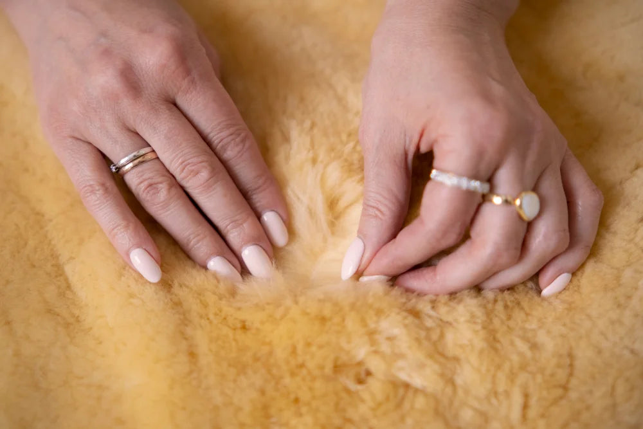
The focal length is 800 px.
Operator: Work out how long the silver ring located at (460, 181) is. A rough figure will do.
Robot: 21 mm end to end.
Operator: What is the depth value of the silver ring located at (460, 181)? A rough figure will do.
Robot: 276 mm or so.
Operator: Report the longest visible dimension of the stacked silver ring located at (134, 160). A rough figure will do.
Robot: About 18 mm, I think.
